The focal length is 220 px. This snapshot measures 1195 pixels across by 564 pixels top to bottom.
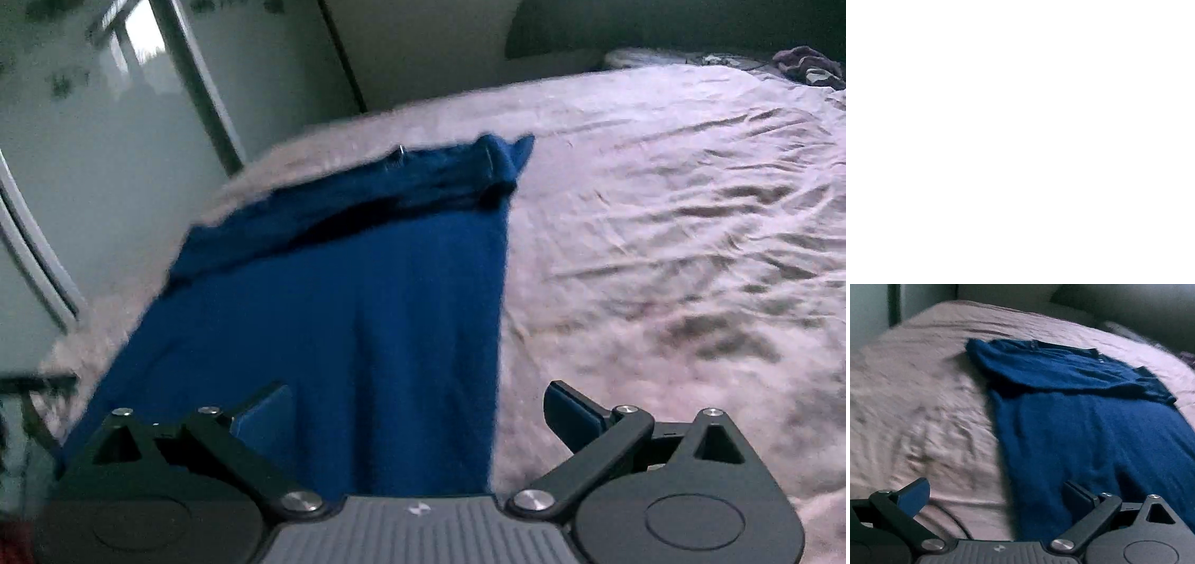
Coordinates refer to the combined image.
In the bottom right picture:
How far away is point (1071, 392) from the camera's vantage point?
32.3 cm

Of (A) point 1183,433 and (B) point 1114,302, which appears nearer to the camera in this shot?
(A) point 1183,433

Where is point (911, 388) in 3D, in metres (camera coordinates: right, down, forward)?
(-0.149, -0.048, 0.266)

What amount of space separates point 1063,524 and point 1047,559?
0.390 feet

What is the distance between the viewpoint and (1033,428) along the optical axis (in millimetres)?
244

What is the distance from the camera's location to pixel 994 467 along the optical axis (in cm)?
19.5

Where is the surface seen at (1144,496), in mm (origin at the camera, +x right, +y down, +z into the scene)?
(129, 73, 193)

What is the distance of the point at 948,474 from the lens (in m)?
0.178

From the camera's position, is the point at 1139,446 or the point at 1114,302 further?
the point at 1114,302

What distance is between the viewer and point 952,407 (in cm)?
25.0

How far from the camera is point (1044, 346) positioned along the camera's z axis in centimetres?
46.4

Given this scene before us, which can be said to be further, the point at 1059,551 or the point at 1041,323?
the point at 1041,323

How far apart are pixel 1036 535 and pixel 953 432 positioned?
5.11 inches

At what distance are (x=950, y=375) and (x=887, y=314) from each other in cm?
78.7

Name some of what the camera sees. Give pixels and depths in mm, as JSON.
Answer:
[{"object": "blue shirt", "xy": [1090, 432], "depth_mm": 258}, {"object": "bed", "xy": [897, 408], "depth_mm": 231}]

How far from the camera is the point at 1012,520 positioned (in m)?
0.162

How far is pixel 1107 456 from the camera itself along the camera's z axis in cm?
22.7

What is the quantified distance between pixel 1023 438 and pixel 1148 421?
0.230 meters
